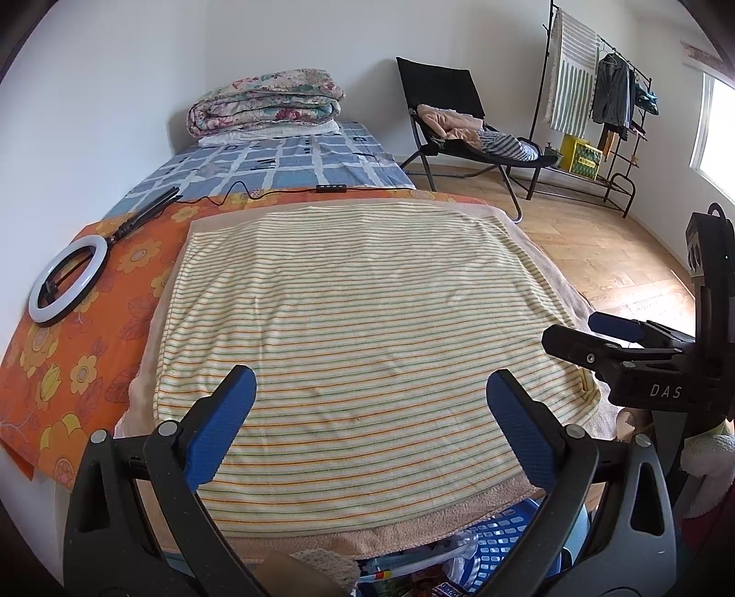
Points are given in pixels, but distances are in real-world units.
The distance separating the spot at <542, 397> and the spot at <401, 256> is roughly twenty-eight centimetres.
Looking at the spot at <401, 256> and the spot at <404, 222>, the camera sits closer to the spot at <401, 256>.
Along the camera's viewing axis, the spot at <238, 454> is twenty centimetres out.
